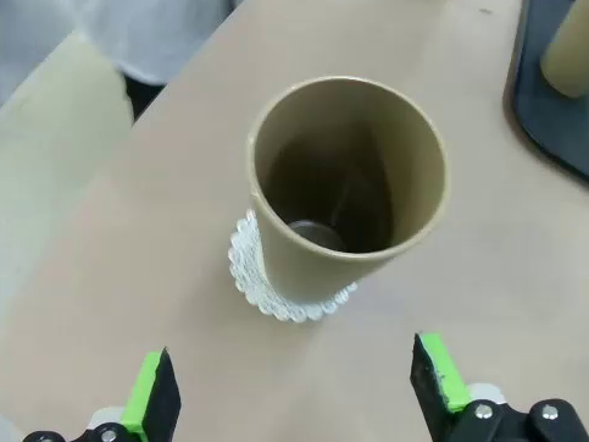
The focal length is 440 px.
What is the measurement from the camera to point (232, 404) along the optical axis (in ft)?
0.928

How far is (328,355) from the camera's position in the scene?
30.3 cm

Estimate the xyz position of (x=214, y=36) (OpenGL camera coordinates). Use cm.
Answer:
(-7.8, 17.8, -39.6)

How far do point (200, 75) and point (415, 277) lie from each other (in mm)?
253

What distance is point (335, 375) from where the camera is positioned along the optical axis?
0.299 m

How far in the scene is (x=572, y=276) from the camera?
0.351 meters

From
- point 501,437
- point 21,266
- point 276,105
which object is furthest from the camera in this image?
point 21,266

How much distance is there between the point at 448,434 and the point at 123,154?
0.319 m

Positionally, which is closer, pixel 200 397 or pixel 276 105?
pixel 276 105

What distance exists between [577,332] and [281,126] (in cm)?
32.4

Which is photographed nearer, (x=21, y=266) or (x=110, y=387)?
(x=110, y=387)

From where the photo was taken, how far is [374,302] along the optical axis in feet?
1.055

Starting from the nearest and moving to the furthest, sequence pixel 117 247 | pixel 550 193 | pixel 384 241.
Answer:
pixel 384 241 < pixel 117 247 < pixel 550 193

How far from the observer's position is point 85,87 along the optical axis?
140.0 cm

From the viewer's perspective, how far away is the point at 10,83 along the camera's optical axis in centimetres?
129.9

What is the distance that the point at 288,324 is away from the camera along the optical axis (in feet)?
1.013

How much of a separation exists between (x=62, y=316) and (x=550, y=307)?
39.5 centimetres

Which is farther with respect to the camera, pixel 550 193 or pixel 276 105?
pixel 550 193

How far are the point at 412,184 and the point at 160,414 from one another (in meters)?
0.164

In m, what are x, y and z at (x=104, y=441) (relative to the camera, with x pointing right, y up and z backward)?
(-0.044, -0.051, -0.088)

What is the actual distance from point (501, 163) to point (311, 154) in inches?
8.99

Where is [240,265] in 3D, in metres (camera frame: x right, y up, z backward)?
(-0.039, -0.032, -0.318)

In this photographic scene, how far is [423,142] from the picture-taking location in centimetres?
20.1
